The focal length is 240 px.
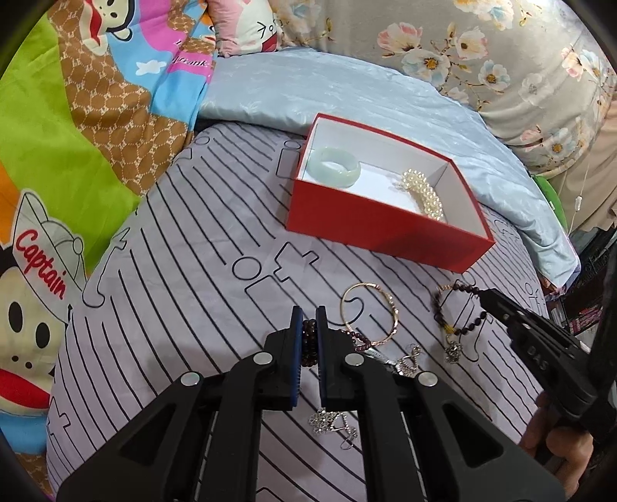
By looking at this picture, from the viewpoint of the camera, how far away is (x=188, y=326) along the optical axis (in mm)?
164

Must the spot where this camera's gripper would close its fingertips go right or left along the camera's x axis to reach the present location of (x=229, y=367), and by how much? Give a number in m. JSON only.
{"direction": "left", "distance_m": 0.059}

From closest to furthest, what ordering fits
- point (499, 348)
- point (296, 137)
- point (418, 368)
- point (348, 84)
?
1. point (418, 368)
2. point (499, 348)
3. point (296, 137)
4. point (348, 84)

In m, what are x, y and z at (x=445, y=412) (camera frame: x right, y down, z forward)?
(0.038, 0.045, 0.047)

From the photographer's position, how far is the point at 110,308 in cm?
15.0

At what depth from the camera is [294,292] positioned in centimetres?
20.3

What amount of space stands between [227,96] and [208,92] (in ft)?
0.165

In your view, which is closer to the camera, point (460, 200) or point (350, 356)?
point (350, 356)

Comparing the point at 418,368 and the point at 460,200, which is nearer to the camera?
the point at 418,368

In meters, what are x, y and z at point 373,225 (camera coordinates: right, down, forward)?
(0.061, -0.024, 0.218)

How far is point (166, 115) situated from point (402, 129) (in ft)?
1.462

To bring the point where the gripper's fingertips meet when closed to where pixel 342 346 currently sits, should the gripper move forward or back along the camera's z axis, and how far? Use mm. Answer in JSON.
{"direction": "back", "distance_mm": 49}

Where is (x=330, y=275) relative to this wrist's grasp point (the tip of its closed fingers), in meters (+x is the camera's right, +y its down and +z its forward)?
(0.021, -0.011, 0.090)

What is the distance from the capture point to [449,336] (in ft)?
0.675

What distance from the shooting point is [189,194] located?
0.242m

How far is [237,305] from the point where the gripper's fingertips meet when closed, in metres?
0.080

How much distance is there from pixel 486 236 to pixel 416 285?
10.8 centimetres

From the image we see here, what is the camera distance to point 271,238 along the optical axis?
23.1cm

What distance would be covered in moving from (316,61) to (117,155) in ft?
2.584

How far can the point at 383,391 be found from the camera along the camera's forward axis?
55 millimetres

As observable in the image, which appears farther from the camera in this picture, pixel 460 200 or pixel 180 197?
pixel 460 200

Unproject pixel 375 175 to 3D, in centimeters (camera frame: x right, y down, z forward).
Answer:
(10.2, -11.4, 33.9)

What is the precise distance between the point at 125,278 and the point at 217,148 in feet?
0.733

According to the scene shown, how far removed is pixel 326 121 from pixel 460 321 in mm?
317

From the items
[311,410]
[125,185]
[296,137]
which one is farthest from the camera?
[296,137]

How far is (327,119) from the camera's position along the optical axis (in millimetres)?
307

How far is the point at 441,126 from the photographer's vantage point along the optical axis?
20.45 inches
